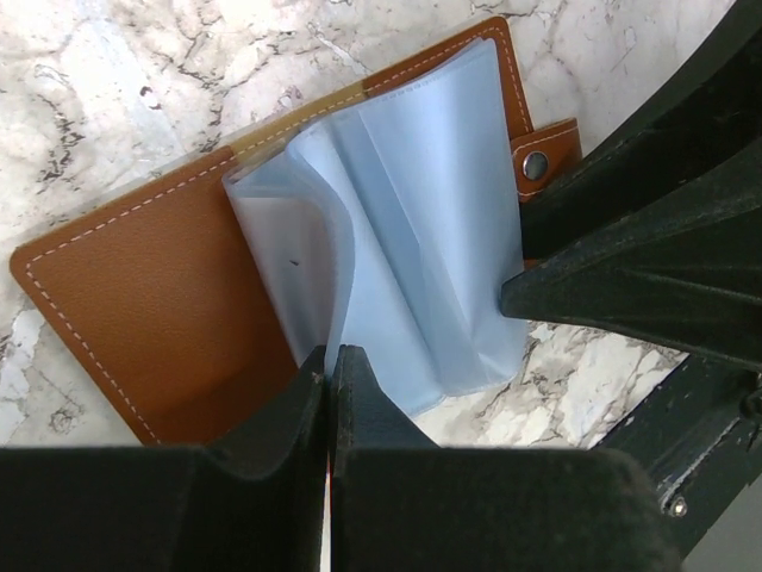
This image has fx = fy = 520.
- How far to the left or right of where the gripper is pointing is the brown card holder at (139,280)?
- Left 1.9in.
